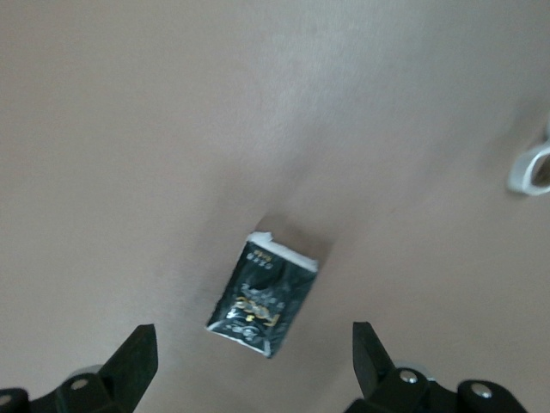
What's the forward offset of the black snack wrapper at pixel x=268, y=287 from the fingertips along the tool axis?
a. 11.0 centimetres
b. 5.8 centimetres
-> b
